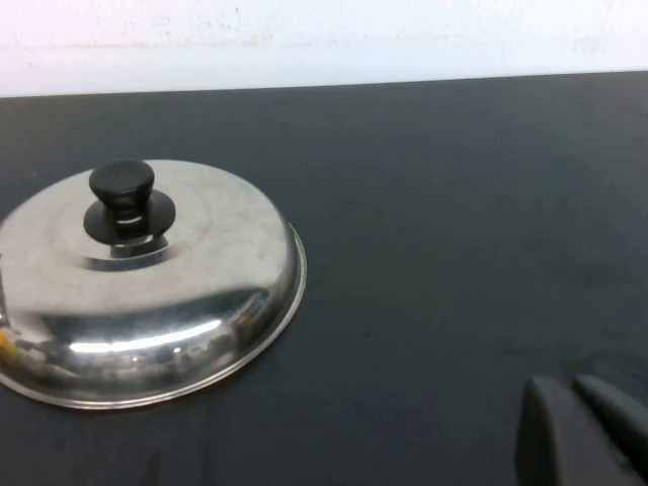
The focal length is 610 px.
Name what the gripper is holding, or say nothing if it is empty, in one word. Nothing
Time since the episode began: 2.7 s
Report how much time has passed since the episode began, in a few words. 2.7 seconds
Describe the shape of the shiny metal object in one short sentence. It is round and gently domed, with a knob on top.
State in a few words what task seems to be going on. Possibly reaching for a lid
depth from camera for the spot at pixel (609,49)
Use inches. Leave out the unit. 26.5
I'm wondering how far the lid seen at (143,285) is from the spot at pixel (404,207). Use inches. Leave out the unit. 8.8
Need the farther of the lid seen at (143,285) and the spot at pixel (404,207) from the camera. spot at pixel (404,207)
